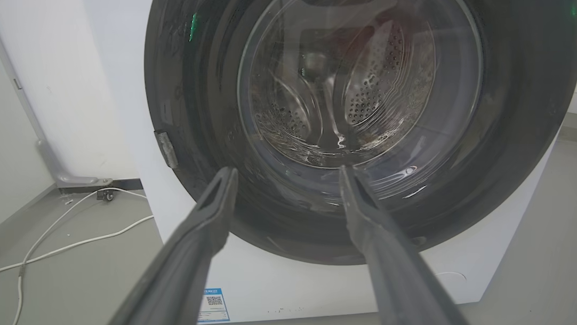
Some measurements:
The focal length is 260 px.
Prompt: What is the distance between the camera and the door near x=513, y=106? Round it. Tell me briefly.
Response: The door near x=513, y=106 lies at roughly 30 cm from the camera.

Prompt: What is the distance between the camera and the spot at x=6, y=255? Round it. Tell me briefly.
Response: The spot at x=6, y=255 lies at roughly 79 cm from the camera.

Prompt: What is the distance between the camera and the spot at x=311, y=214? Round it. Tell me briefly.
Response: The spot at x=311, y=214 lies at roughly 39 cm from the camera.

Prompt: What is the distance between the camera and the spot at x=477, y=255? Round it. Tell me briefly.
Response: The spot at x=477, y=255 lies at roughly 47 cm from the camera.

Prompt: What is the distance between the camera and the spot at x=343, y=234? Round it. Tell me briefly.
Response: The spot at x=343, y=234 lies at roughly 39 cm from the camera.

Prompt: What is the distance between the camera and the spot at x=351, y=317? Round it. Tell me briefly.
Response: The spot at x=351, y=317 lies at roughly 56 cm from the camera.

